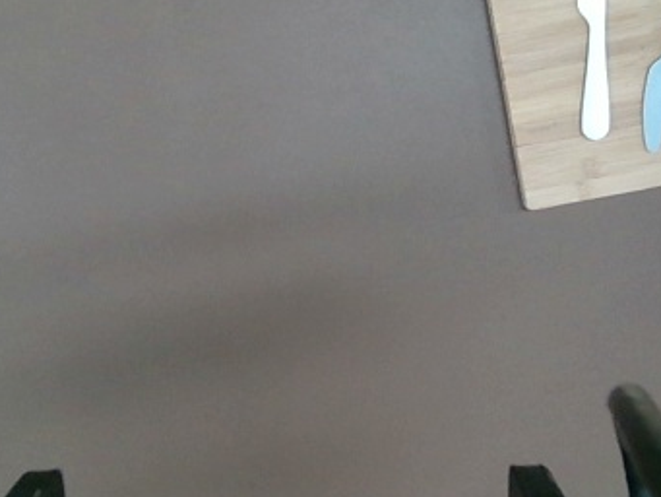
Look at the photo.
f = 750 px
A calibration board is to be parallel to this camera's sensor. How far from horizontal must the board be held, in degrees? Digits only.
11

